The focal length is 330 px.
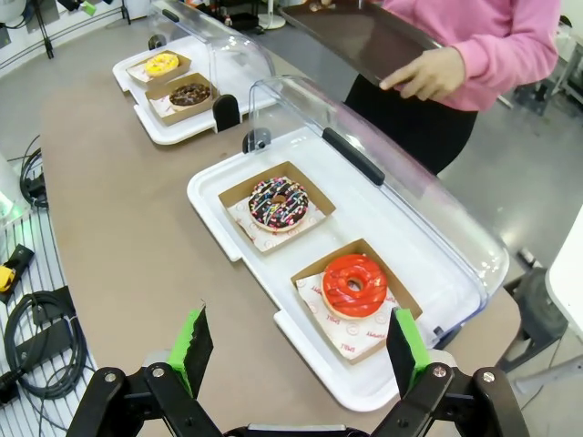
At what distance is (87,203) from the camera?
534 mm

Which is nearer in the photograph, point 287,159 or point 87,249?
point 87,249

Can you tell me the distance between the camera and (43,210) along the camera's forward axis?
68.9cm

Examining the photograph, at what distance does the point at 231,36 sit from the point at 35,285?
0.68m

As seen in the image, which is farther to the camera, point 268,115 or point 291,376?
point 268,115

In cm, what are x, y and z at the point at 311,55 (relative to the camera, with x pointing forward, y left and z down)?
(264.7, -17.7, -150.6)

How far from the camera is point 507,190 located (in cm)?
195.3

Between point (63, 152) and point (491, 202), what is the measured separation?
221.4 cm

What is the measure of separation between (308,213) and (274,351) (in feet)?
0.74

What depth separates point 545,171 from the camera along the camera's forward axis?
2126 millimetres

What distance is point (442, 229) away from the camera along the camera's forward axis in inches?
12.22

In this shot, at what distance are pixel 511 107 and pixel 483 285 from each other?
3.21m

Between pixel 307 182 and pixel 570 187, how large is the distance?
2813mm

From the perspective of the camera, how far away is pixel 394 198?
32.6 centimetres

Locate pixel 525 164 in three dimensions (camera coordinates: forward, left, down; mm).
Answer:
(2134, -1856, -487)

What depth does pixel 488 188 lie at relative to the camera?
1.95 metres

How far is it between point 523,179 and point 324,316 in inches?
93.31

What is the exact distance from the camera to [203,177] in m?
0.55

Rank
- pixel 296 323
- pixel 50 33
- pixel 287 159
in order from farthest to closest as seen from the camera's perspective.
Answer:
pixel 50 33 > pixel 287 159 > pixel 296 323

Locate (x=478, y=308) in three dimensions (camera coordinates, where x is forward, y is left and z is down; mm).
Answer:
(293, -191, 85)

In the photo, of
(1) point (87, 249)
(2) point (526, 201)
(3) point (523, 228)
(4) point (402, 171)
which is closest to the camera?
(4) point (402, 171)

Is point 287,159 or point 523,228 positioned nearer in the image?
point 287,159

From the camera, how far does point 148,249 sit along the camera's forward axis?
1.610 ft
